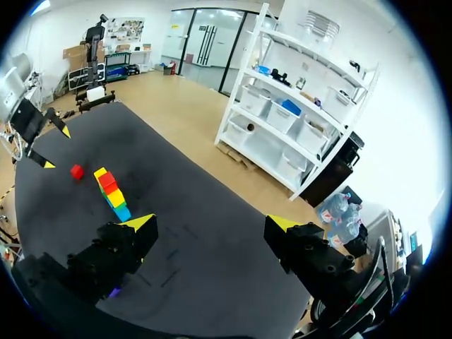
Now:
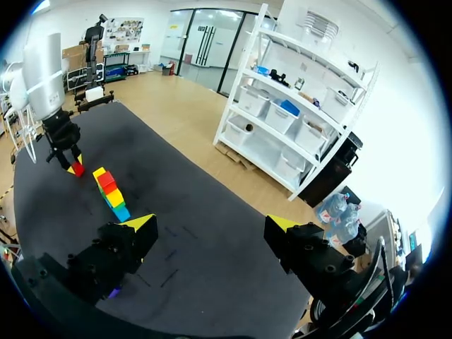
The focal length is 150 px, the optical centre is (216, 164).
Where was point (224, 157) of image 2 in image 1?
[225, 157]
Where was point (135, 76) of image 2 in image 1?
[136, 76]
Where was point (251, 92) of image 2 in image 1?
[253, 91]
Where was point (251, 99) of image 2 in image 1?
[252, 98]
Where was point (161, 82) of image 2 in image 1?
[162, 81]
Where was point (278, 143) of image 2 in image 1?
[280, 143]
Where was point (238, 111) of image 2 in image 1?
[239, 111]
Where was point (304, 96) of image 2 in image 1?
[305, 95]
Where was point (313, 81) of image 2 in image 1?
[315, 81]
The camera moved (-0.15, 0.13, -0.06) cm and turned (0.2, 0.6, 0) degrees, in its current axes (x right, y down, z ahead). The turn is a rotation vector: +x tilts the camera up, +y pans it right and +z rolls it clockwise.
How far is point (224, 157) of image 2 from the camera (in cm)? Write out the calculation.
In image 1: (225, 157)
Lens distortion: small
Without the rotation = (225, 157) rotated by (-0.2, -0.6, 0) degrees = (223, 158)
Shift in x = 223 − 224 = -1 px, too small to triangulate
Estimated depth ≈ 171.7 cm
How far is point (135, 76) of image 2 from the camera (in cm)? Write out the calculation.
In image 1: (136, 76)
Lens distortion: too large to triangulate
Estimated depth ≈ 298.2 cm
